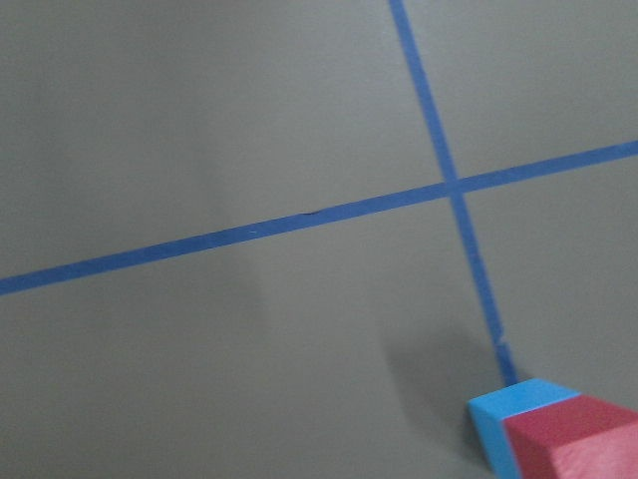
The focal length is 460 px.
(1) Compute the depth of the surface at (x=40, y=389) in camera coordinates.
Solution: Looks like 27.4 cm.
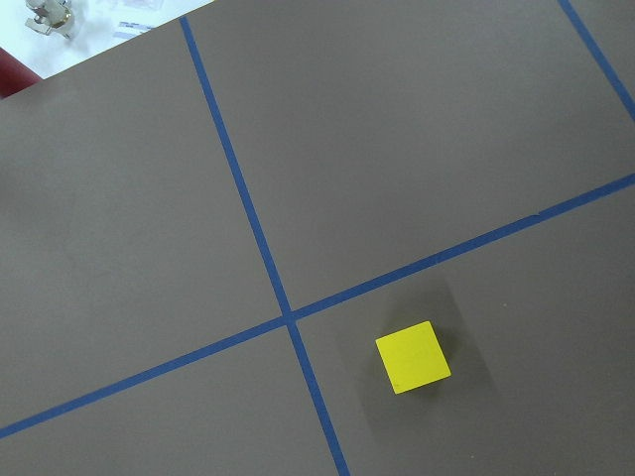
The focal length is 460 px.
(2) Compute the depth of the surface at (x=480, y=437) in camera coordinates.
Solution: Looks like 42.2 cm.
